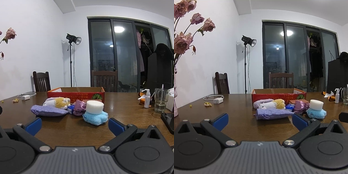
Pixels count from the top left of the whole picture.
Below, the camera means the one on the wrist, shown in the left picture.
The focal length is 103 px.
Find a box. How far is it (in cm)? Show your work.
Location: (76, 95)
Edge pixels: (47, 94), (104, 95)
Size in the image = √((104 - 47)² + (95 - 94)²) = 57 px
Physical size ≈ 32.1 cm
Distance = focal length × physical size / size in the image = 103 × 32.1 / 57 = 58.0 cm
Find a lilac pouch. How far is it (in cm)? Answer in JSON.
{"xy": [49, 112], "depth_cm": 36.4}
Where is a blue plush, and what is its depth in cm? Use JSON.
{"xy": [95, 118], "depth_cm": 31.1}
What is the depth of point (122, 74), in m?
2.163
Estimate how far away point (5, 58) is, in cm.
70.5
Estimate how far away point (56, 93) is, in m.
0.567
